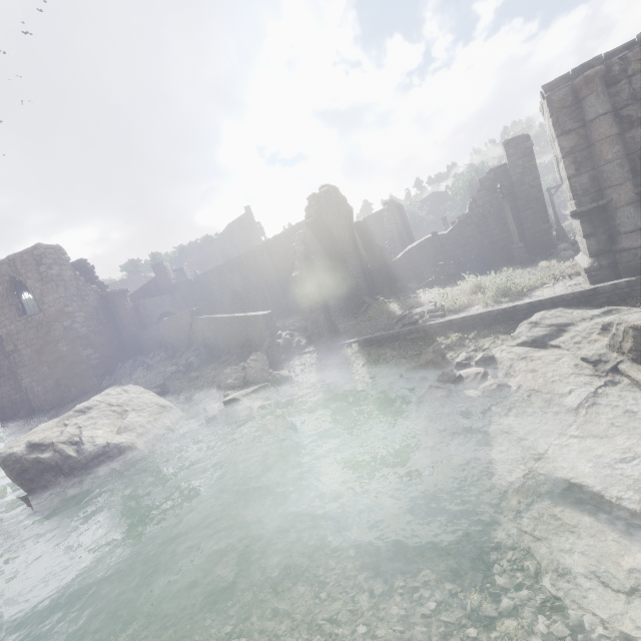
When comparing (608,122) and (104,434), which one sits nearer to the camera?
(608,122)

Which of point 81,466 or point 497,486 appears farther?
point 81,466

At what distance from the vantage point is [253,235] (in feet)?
217

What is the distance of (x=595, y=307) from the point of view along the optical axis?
8.85 m

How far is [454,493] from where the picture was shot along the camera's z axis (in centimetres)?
632

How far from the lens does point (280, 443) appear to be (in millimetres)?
9266

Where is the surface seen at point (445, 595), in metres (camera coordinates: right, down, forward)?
(1.84, 4.05, 4.72)

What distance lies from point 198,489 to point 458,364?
8.86 m

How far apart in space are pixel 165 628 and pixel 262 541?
84.6 inches

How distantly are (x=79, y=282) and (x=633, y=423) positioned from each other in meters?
31.6

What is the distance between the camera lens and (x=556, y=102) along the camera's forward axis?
9.28 m

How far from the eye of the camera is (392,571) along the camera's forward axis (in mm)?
5395

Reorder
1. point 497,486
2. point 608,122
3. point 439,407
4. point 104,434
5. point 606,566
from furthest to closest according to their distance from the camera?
point 104,434 → point 608,122 → point 439,407 → point 497,486 → point 606,566

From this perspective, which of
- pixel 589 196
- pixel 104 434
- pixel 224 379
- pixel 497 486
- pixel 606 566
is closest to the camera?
pixel 606 566

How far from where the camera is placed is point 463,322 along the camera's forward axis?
1119 cm

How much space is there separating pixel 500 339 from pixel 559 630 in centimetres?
723

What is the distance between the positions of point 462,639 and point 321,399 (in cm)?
775

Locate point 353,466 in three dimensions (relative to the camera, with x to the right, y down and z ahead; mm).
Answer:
(840, 3762, 8273)

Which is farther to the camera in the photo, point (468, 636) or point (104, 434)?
point (104, 434)

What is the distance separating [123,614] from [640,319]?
38.5 ft

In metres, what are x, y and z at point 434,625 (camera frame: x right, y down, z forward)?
(1.57, 4.21, 4.42)

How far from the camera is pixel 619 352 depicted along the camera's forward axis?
6523mm

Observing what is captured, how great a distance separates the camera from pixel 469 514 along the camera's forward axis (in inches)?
225
